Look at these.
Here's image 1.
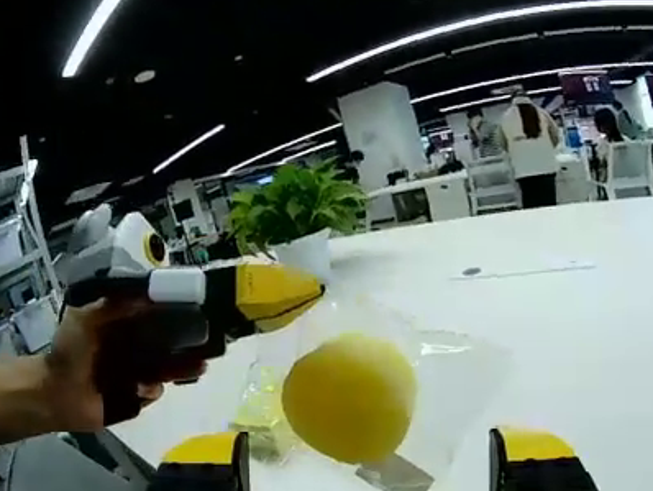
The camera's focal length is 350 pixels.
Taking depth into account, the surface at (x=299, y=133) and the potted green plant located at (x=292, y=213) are 18 feet apart.
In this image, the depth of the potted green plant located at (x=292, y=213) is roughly 3 feet.
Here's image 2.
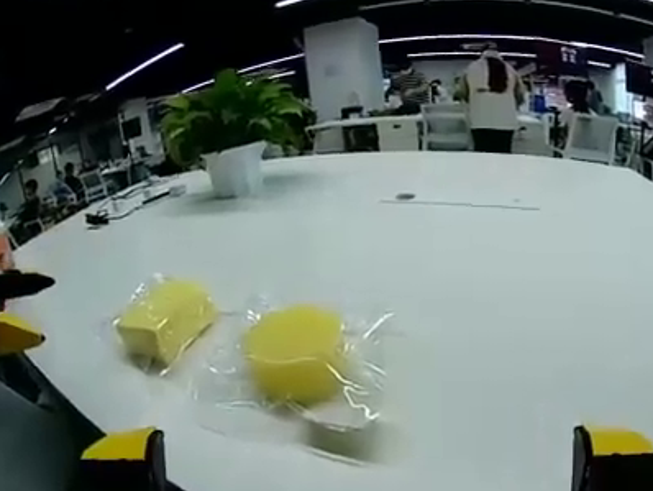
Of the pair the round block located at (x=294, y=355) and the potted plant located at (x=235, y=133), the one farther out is the potted plant.
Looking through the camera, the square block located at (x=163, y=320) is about 1 foot away.
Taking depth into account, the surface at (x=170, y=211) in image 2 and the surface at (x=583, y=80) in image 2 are 11 feet apart.
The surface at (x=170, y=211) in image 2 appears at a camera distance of 3 feet.
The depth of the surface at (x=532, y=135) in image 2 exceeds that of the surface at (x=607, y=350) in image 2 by 8 feet.
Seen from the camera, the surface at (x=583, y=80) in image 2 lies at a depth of 7 feet.
